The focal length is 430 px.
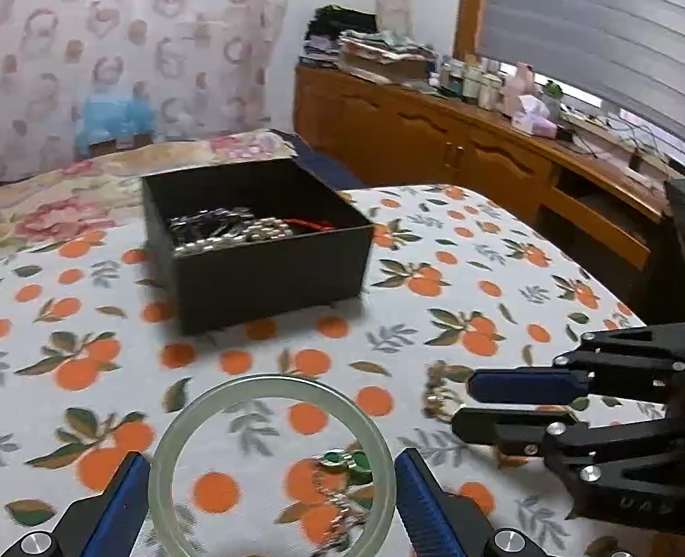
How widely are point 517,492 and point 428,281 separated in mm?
181

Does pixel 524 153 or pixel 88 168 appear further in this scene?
pixel 524 153

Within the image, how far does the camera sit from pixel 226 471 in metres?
0.175

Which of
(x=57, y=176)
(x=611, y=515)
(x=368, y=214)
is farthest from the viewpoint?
(x=57, y=176)

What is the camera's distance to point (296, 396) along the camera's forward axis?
13.2 cm

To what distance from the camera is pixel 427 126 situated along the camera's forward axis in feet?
5.290

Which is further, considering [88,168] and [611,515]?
[88,168]

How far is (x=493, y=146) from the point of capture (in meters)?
1.403

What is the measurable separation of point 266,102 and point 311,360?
7.376 ft

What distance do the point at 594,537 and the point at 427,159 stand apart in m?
1.618

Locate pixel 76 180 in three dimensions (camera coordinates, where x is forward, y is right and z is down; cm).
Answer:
(109.8, -78.5, -33.0)

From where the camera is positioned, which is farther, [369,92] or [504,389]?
[369,92]

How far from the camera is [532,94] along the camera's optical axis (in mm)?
1456

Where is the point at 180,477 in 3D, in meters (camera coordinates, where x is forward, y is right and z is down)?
(0.168, -0.072, 0.089)

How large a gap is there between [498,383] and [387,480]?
0.103m

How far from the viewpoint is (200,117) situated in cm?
200.7

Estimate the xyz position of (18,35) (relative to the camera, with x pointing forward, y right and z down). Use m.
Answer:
(1.255, -1.328, -1.175)

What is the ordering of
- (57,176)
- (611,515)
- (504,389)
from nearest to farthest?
(611,515) < (504,389) < (57,176)

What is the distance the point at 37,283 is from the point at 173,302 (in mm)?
122

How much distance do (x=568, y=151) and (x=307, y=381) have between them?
1476mm

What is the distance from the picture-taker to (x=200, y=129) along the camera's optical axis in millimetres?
2035

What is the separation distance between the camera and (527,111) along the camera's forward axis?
132.8cm

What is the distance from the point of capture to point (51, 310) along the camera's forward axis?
0.239 meters
